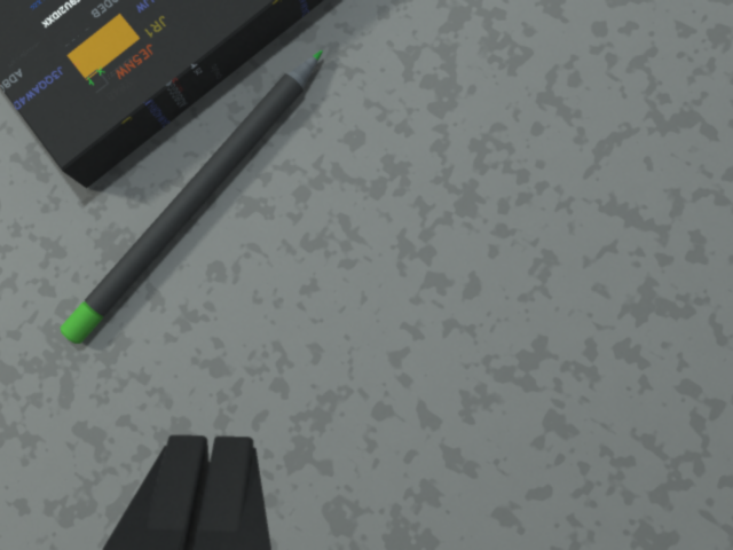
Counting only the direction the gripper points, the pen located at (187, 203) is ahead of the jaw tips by 14 cm.
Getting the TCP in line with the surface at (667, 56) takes 13 cm right and 3 cm up.
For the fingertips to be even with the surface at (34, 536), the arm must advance 8 cm.
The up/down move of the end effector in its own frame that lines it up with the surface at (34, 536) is 11 cm down.
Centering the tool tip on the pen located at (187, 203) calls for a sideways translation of 3 cm left.
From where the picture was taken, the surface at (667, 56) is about 24 cm away.
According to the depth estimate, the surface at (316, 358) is 23 cm from the camera.
